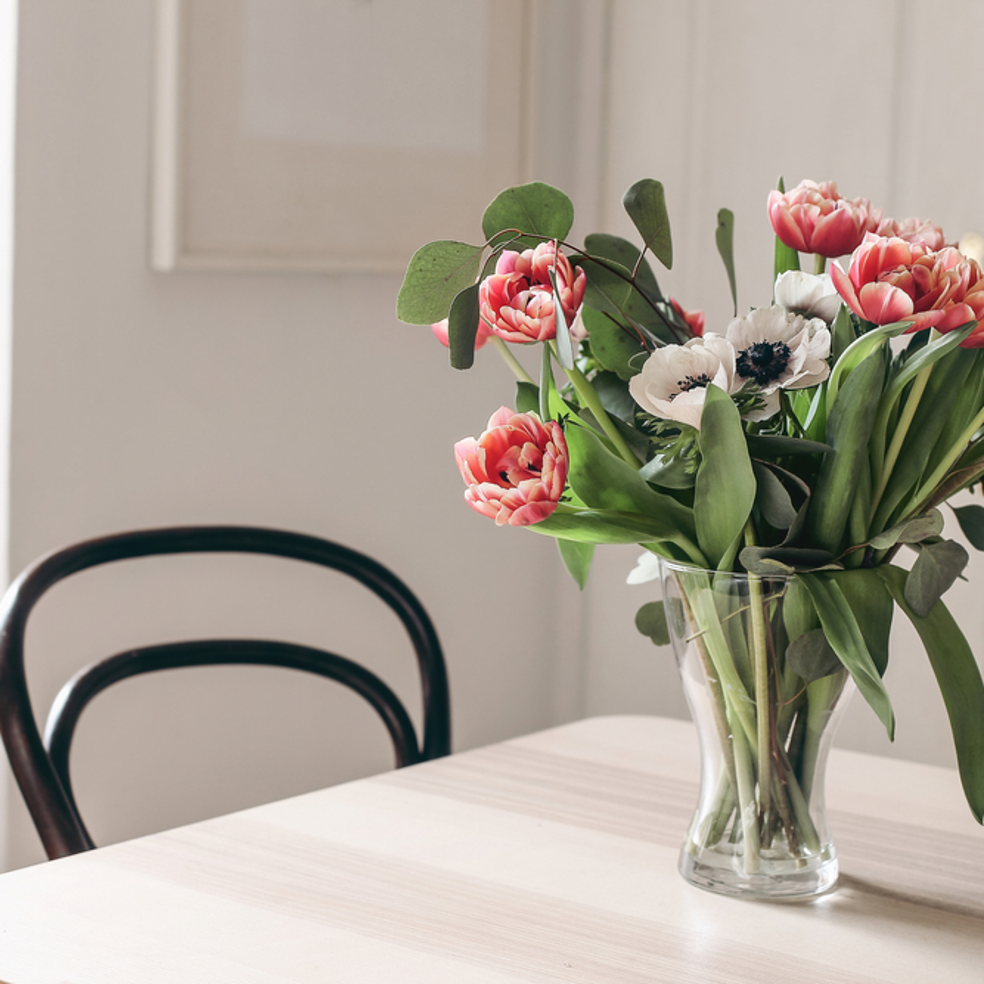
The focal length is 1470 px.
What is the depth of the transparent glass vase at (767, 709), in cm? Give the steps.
Edges: (754, 574), (773, 900)
Real size: about 19.1 cm
Size in pixels = sqrt((773 - 754)^2 + (900 - 574)^2) = 327 px
Depth = focal length * real size / size in pixels = 1470 * 19.1 / 327 = 85.9 cm
